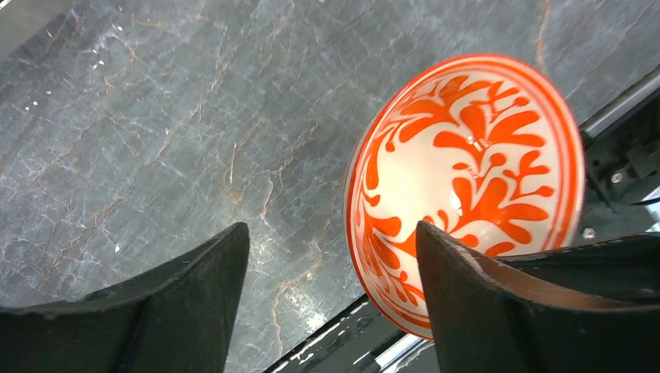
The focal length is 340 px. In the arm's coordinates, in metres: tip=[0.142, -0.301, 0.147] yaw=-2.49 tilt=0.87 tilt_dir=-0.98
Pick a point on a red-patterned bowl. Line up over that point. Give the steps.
Red-patterned bowl: at (468, 162)
Spot straight below the gripper: (319, 206)
Gap right in the image ≈ 0.072 m
Gap up in the image ≈ 0.030 m
Image right, in the arm's axes = (cos(yaw), sin(yaw)) = (cos(-2.49), sin(-2.49)) = (-0.795, -0.606)
Image up, in the arm's axes = (-sin(yaw), cos(yaw)) = (0.606, -0.795)
Move = gap right × image right + gap up × image up = 0.072 × (-0.795, -0.606) + 0.030 × (0.606, -0.795) = (-0.039, -0.067) m
New position = tip + move = (0.142, -0.301) + (-0.039, -0.067) = (0.103, -0.368) m
Distance to move = √((-0.039)² + (-0.067)²) = 0.078 m
Already lined up (within 0.02 m)? 0.078 ≥ 0.02, so no
